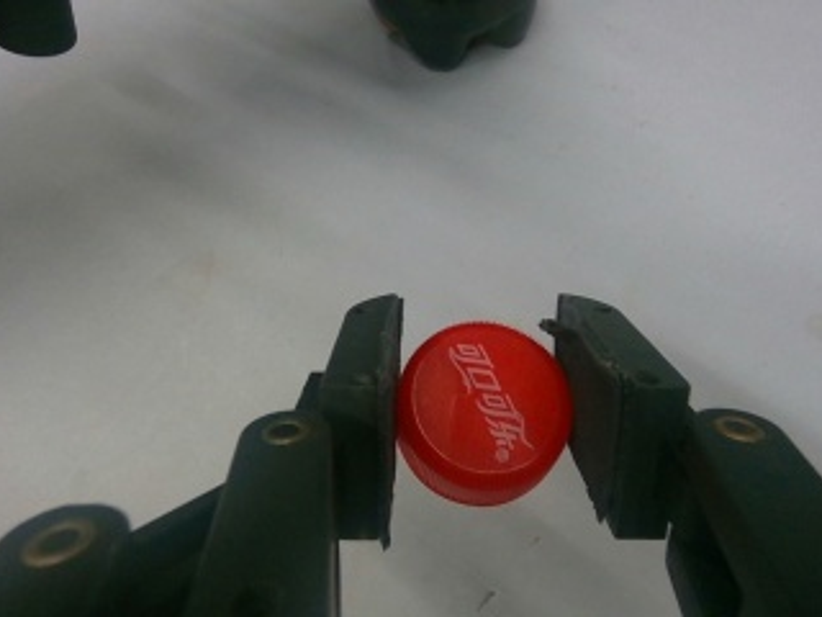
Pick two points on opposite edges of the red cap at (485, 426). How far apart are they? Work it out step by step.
Real size ≈ 2.8 cm
Edge pixels: (485, 322), (485, 505)
Size in the image = 505 − 322 = 183 px
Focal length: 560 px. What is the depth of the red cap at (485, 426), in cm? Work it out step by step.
Distance = focal length × real size ÷ size in the image = 560 × 2.8 ÷ 183 = 8.6 cm
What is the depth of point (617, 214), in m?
0.165
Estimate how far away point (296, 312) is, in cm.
17.4
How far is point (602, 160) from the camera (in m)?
0.173
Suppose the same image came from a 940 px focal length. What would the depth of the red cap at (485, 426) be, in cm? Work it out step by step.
Distance = focal length × real size ÷ size in the image = 940 × 2.8 ÷ 183 = 14.4 cm
